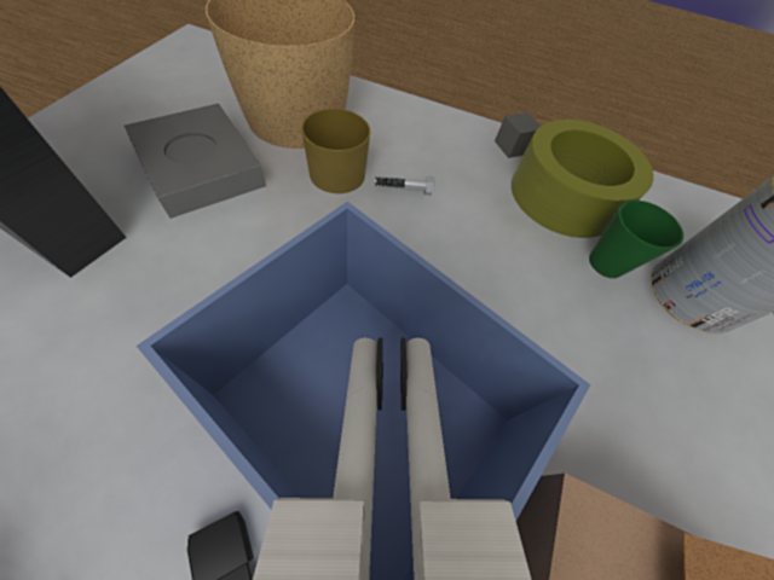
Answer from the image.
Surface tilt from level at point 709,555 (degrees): 50
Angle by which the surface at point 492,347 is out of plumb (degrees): 0
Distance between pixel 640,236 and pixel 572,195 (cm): 7
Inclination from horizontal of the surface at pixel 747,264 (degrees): 90
